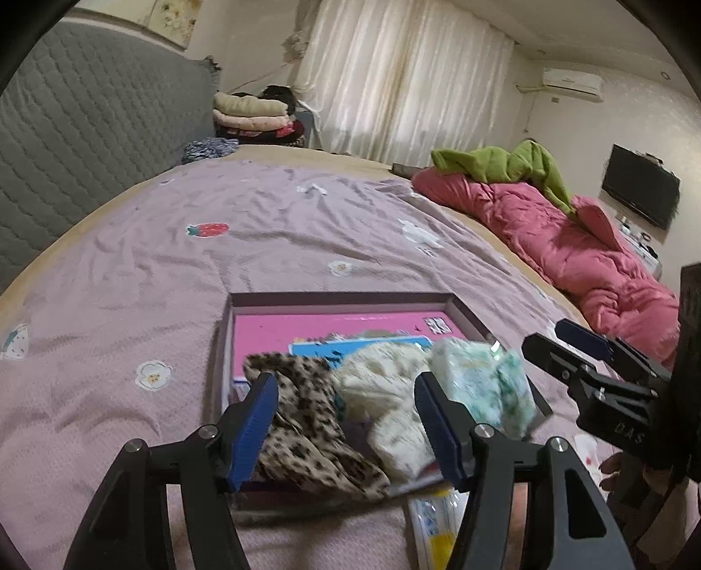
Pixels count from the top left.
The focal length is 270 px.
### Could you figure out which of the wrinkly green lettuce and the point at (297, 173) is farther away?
No wrinkly green lettuce in view, so I can't say.

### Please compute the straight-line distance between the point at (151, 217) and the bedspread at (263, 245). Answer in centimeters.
The 3D distance between the point at (151, 217) and the bedspread at (263, 245) comes to 25.5 cm.

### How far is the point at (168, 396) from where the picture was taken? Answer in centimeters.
From where the picture was taken, the point at (168, 396) is about 18.1 cm away.

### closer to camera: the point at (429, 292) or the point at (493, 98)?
Of the point at (429, 292) and the point at (493, 98), the lower depth value goes to the point at (429, 292).

